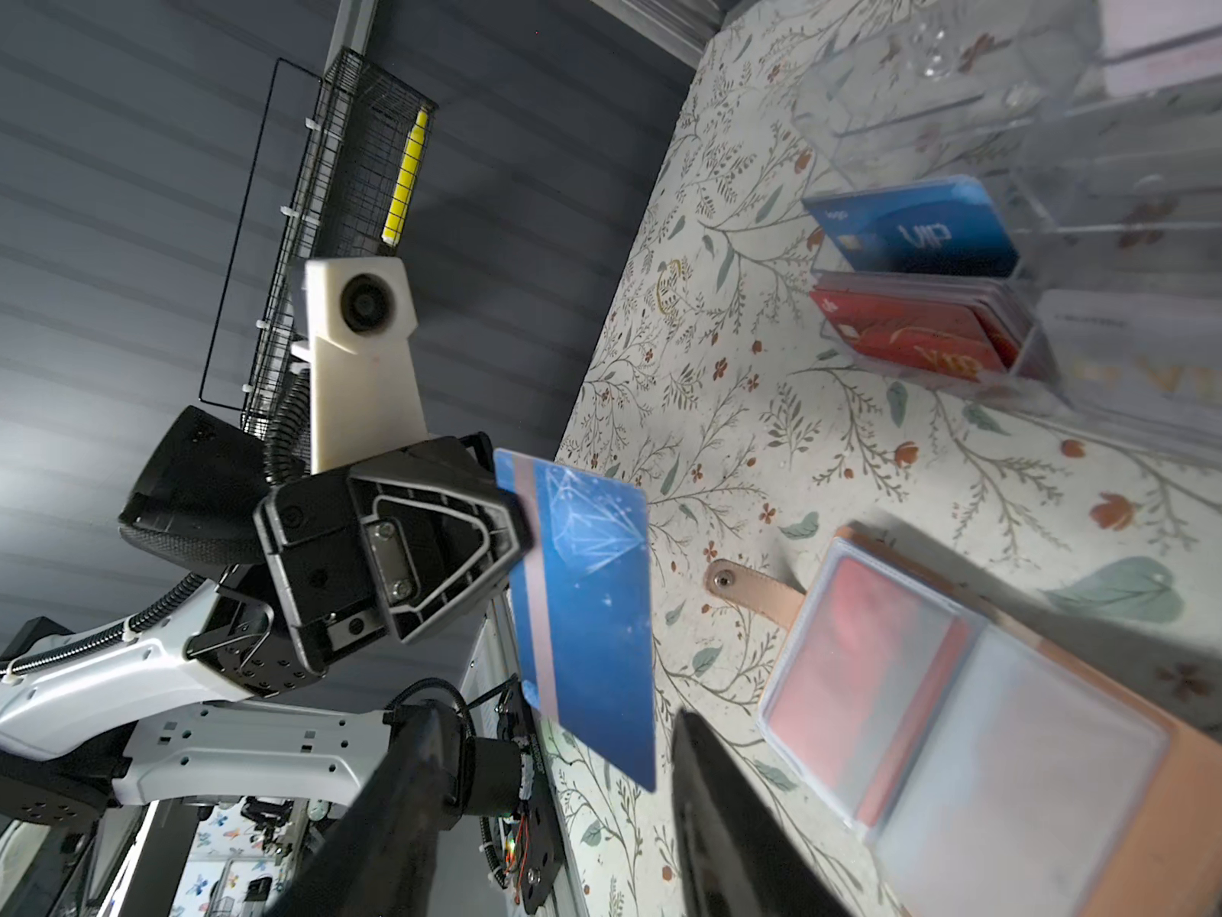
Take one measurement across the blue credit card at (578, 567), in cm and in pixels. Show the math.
Actual size ~ 8.1 cm
Opposite edges: (569, 467), (595, 751)
Size in the image = sqrt((595 - 569)**2 + (751 - 467)**2) = 285 px
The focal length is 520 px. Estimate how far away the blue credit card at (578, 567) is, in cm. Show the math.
Distance = focal length * actual size / size in the image = 520 * 8.1 / 285 = 14.8 cm
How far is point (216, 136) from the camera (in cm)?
55.0
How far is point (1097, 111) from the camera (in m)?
0.15
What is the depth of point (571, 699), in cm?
15.1
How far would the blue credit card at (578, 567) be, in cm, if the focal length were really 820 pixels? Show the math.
Distance = focal length * actual size / size in the image = 820 * 8.1 / 285 = 23.3 cm
